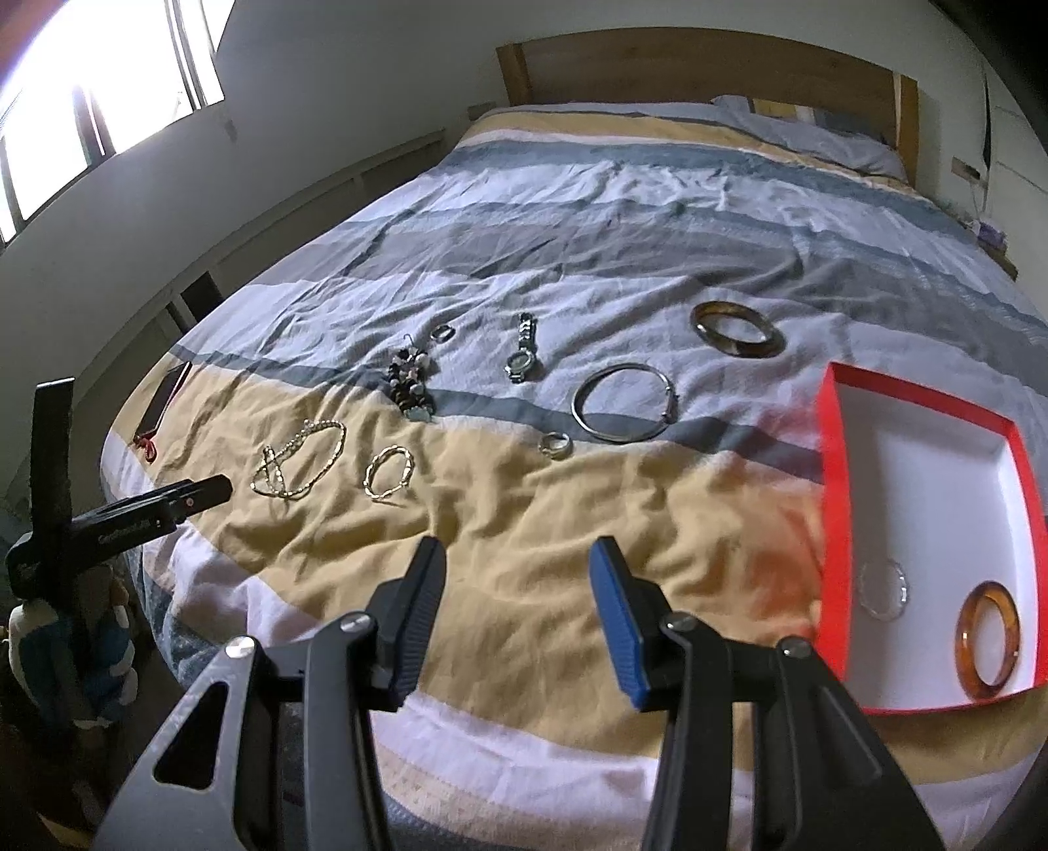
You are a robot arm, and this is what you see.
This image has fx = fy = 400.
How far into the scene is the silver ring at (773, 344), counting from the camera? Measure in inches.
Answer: 11 inches
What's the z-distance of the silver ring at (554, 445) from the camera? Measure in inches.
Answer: 10 inches
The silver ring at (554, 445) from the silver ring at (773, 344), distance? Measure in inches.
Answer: 8 inches
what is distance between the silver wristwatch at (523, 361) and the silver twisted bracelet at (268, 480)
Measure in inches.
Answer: 9 inches
